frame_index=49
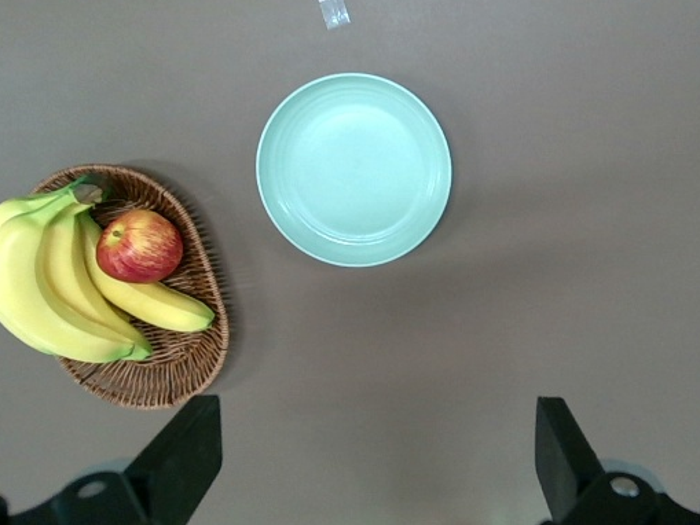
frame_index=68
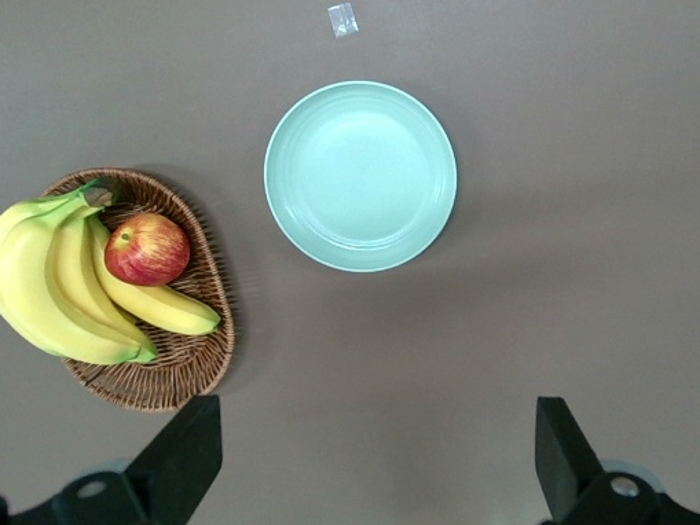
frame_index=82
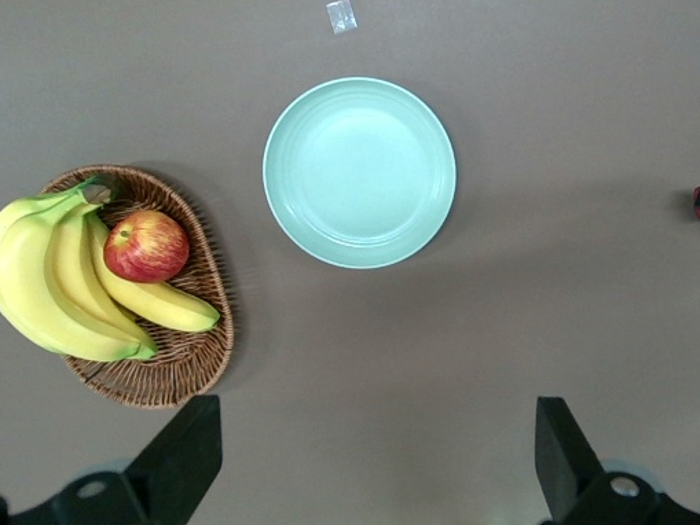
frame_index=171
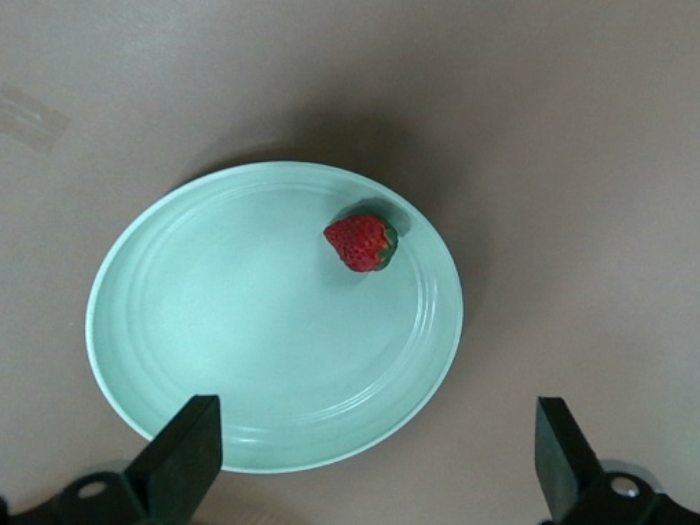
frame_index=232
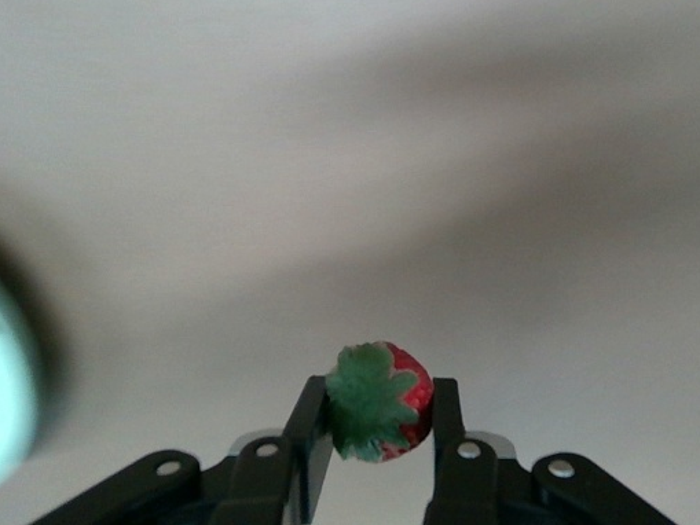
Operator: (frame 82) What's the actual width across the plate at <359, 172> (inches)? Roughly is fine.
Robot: Approximately 8 in
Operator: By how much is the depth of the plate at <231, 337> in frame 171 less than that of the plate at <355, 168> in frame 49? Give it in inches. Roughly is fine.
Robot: 10 in
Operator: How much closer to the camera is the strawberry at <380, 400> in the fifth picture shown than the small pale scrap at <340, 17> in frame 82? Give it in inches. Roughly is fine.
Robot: 16 in
